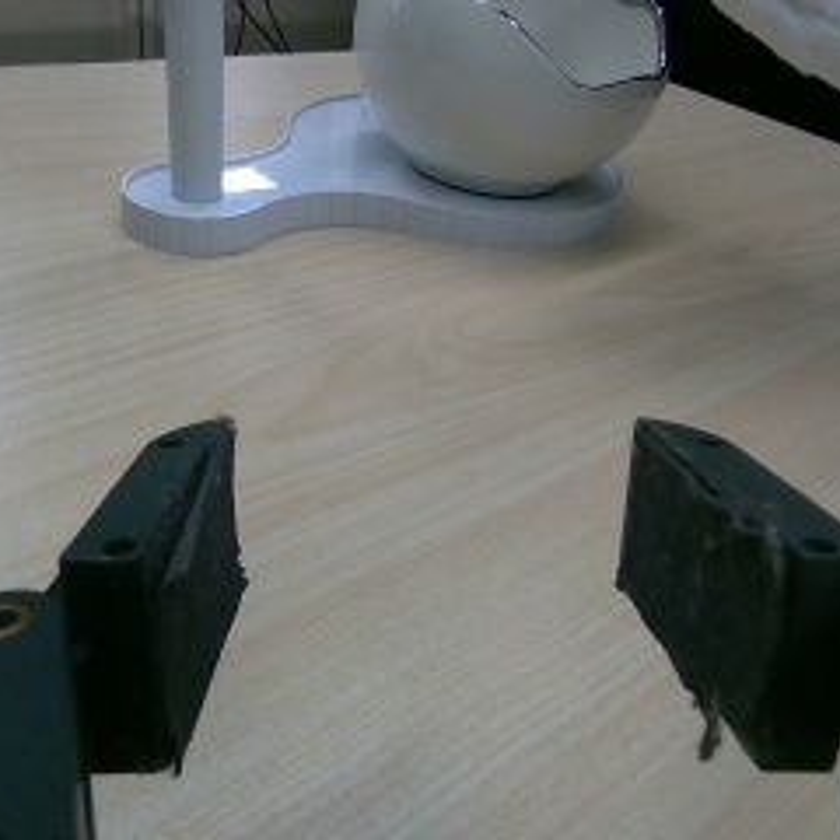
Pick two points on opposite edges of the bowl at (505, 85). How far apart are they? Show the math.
Physical span ≈ 11.7 cm
Edges: (365, 98), (656, 98)
Span in the image = 656 − 365 = 291 px
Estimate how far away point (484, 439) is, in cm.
21.8
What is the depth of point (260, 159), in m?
0.331
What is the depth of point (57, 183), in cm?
31.6
